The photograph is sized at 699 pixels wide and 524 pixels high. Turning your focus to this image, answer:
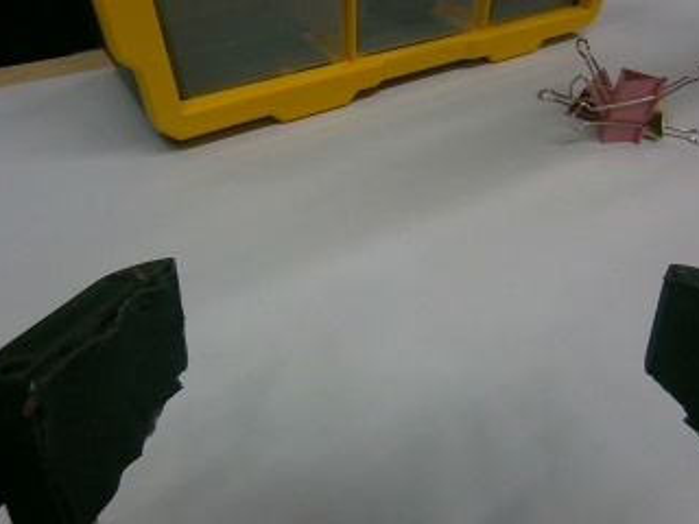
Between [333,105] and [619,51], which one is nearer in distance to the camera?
[333,105]

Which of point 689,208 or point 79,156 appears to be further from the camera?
point 79,156

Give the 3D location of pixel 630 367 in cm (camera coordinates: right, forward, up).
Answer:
(11.1, 18.2, -4.2)

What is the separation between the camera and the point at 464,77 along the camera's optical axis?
14.36 inches

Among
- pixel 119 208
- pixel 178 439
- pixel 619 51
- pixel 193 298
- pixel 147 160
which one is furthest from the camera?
pixel 619 51

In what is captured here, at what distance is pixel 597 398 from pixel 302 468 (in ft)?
0.36

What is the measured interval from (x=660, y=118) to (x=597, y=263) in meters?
0.14

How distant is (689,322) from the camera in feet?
0.25

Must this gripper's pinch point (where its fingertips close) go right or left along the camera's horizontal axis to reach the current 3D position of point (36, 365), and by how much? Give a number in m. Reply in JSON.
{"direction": "left", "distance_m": 0.052}

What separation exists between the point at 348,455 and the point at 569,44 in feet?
1.37

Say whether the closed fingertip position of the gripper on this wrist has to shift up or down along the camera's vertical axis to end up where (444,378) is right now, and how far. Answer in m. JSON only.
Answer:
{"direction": "down", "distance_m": 0.037}

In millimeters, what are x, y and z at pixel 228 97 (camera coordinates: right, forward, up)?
(-73, 289, 99)

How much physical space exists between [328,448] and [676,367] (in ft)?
0.37

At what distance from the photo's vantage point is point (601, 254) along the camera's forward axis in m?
0.23

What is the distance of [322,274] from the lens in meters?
0.22

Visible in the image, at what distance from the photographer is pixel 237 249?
0.23 meters

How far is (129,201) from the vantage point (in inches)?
10.06

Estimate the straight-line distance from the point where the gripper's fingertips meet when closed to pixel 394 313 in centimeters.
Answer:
9.1

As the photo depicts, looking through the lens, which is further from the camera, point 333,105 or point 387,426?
point 333,105

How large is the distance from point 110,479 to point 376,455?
0.349ft

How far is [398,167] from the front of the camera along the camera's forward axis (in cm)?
27.9

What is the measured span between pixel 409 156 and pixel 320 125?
0.07 metres

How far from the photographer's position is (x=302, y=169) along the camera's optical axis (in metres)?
0.28

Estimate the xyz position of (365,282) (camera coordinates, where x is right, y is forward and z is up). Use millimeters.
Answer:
(8, 215, -9)

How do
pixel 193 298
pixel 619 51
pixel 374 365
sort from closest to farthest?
pixel 374 365 < pixel 193 298 < pixel 619 51

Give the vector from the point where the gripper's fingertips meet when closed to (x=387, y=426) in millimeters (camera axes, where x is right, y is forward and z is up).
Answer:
(-1, 54, -51)

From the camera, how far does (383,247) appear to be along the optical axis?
0.756 ft
